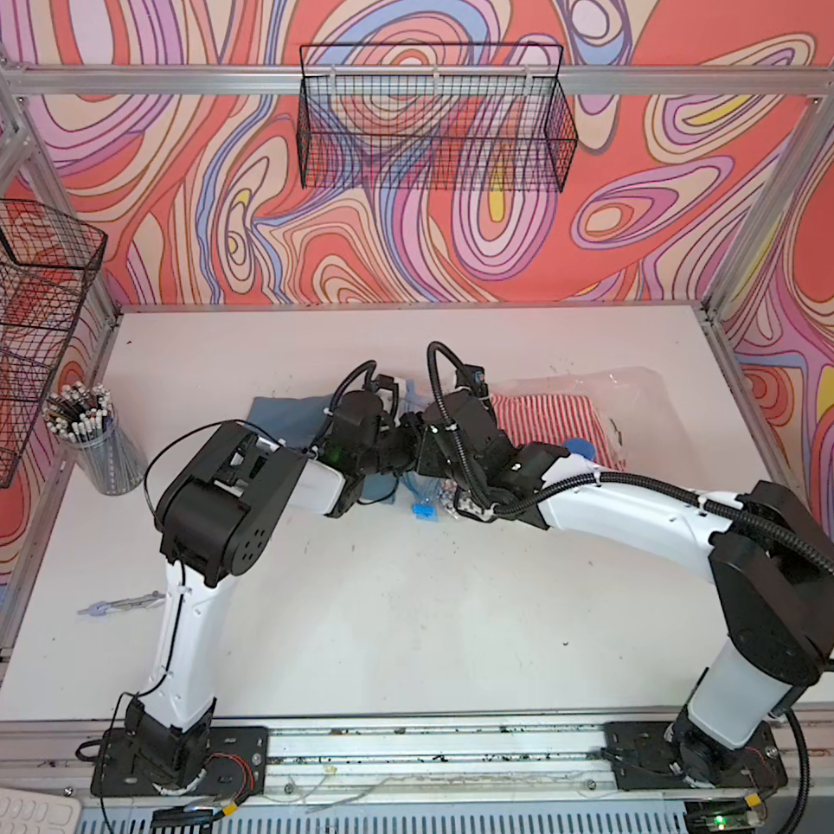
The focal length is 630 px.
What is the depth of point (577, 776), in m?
0.74
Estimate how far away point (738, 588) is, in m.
0.46
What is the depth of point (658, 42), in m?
0.90
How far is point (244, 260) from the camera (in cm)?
118.8
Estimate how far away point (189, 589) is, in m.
0.58
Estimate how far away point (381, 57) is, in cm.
91.6
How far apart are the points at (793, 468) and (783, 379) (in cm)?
14.8
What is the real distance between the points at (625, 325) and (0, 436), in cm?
107.1
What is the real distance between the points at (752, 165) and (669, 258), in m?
0.20
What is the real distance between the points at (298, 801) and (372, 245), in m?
0.85
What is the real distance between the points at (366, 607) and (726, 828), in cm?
48.0
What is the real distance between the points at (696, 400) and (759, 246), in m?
0.30
